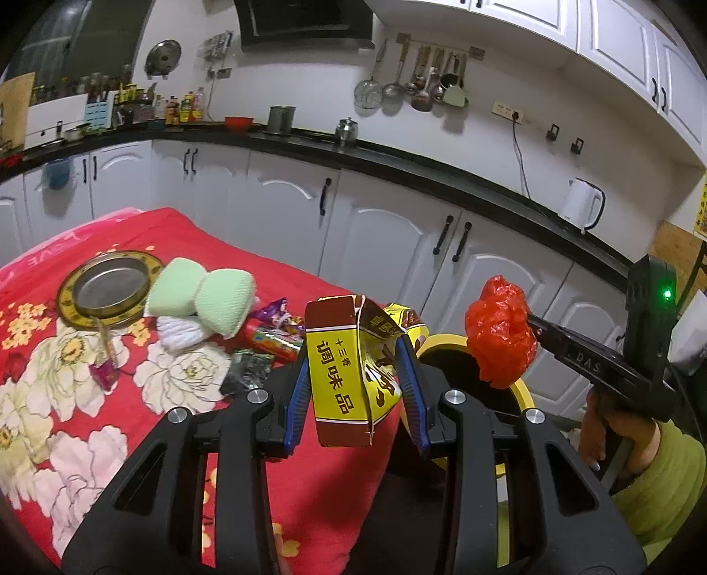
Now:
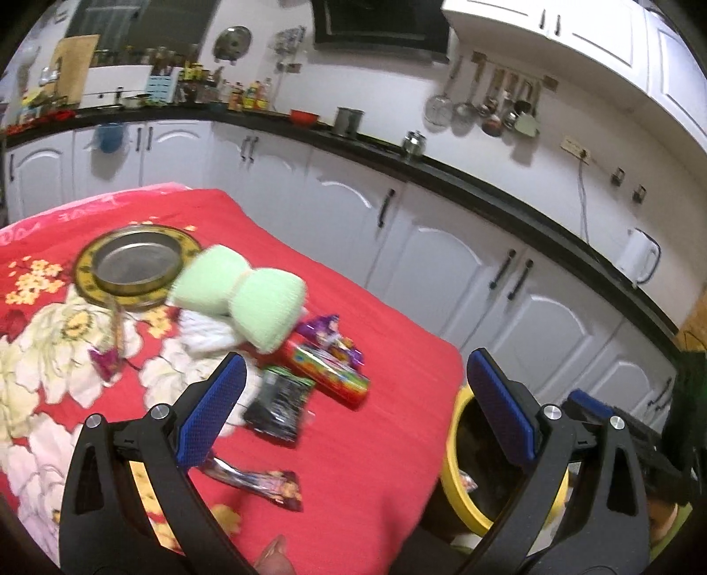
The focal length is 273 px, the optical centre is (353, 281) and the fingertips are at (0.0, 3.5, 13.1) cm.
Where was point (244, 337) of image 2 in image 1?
[211, 330]
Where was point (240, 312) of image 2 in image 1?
[205, 310]
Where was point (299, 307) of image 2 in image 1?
[252, 296]
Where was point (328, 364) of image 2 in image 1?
[282, 339]
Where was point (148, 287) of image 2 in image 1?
[124, 305]
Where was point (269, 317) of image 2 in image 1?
[228, 309]
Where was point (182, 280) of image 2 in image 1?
[153, 293]
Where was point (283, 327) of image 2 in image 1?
[241, 314]
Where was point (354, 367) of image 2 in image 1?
[304, 338]
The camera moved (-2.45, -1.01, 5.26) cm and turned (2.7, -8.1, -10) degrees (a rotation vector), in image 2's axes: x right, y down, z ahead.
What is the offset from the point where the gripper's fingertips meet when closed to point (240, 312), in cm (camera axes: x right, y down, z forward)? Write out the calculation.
In image 1: (205, 310)
Lens distortion: too large to triangulate
Estimated depth ~ 22.6 cm
Right of the camera ~ -10.0 cm
Down from the camera ~ 2.8 cm
From the fingertips = (right, down, depth) - fingertips = (-10.0, 2.8, 22.6) - (0.0, 3.5, 13.1) = (-10.0, -0.7, 9.5) cm
Between the fingers? no
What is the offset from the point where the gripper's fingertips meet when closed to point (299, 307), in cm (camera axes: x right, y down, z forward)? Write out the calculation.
In image 1: (252, 296)
Lens distortion: small
Without the rotation = (252, 296) rotated by (-2.7, 8.1, 10) degrees = (292, 294)
Shift in y = 294 - 307 = -13 px
Pixels from centre = 294 - 281 = 13 px
Depth = (focal length * move down - pixels from centre * move ahead) / shift = (273 * (-1.01) - 13 * 5.26) / (-13) = (-275.73 - 68.38) / (-13) = -344.11 / (-13) = 26.5 cm
Right of the camera = (x - centre x) * depth / focal length = (299 - 353) * 26.5 / 273 = -5.2 cm
Down from the camera = (y - centre y) * depth / focal length = (307 - 281) * 26.5 / 273 = 2.5 cm
From the fingertips = (right, down, depth) - fingertips = (-5.2, 2.5, 26.5) - (0.0, 3.5, 13.1) = (-5.2, -1.0, 13.4) cm
Between the fingers? no
